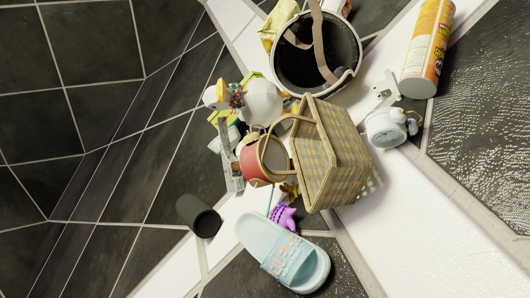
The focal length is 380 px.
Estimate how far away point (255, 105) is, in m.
0.999
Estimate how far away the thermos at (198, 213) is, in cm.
115.5
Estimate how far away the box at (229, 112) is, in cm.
126.0
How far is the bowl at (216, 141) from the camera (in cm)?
124.2
